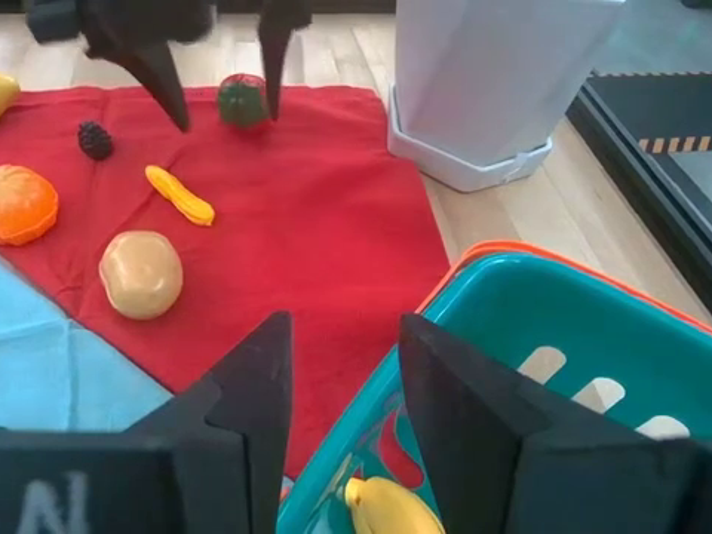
Is the dark berry the wrong answer to 'which is more to the right in this image, the dark berry or the yellow banana?' -> Yes.
After turning the picture upside down, would the dark berry end up nearer the top edge than the yellow banana? -> No.
If the camera moved only as far as the yellow banana is away, would it still fall short of the dark berry? -> Yes.
If the dark berry were pushed a little toward the right edge of the frame, would it get farther from the centre? -> No.
